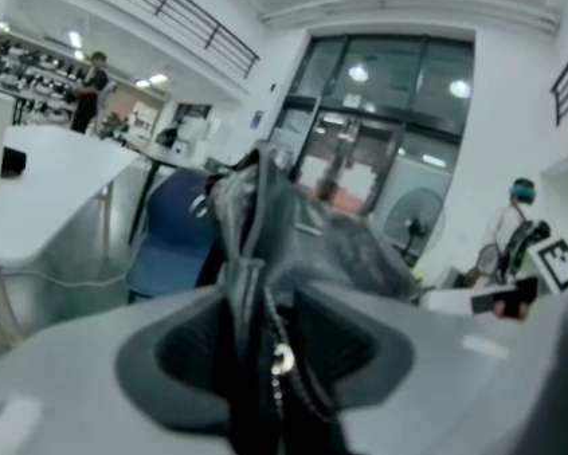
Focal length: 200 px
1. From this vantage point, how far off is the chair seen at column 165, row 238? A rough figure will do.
0.9 metres
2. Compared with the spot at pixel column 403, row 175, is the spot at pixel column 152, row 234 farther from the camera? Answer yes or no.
no
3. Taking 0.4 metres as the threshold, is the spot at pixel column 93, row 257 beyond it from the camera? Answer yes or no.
yes
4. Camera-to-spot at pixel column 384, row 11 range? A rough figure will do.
2.3 metres
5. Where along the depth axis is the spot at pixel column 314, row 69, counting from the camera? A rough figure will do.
3.7 metres
